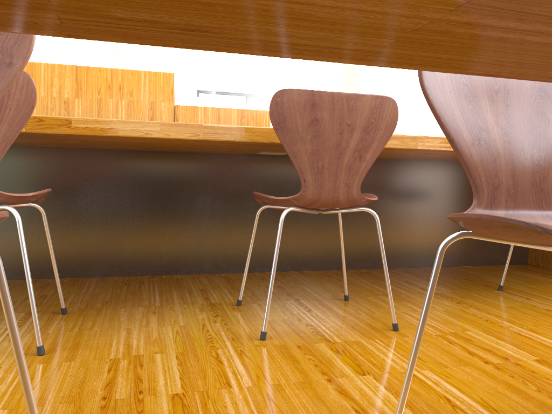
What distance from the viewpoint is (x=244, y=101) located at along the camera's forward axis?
698cm

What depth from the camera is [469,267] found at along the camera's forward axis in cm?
255

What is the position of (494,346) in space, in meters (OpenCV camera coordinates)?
(0.60, 0.38, 1.31)

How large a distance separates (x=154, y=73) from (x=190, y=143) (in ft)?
2.90

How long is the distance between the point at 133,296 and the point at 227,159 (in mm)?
760

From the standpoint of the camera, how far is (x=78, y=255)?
80.9 inches

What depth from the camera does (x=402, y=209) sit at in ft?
8.05

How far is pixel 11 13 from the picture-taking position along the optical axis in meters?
0.34

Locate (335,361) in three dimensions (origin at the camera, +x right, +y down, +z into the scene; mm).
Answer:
(145, 380, 1173)

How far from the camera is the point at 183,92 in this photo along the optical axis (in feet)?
22.1

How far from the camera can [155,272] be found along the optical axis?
2145 mm

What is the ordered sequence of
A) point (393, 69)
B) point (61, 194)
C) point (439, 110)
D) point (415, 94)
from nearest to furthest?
point (439, 110)
point (61, 194)
point (393, 69)
point (415, 94)

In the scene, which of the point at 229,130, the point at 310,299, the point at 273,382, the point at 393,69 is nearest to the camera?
the point at 273,382

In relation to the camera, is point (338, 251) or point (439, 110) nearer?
point (439, 110)

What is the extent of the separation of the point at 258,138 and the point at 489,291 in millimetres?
1195

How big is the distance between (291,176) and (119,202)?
79 cm

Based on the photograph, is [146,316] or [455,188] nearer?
[146,316]

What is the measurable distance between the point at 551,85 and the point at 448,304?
41.6 inches

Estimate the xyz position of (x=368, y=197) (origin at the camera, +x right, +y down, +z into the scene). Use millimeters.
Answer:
(299, -30, 1538)

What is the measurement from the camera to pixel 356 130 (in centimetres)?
136

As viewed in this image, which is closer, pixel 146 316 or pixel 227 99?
pixel 146 316

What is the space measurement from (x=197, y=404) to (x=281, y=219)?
0.57 m

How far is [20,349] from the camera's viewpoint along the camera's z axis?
654mm
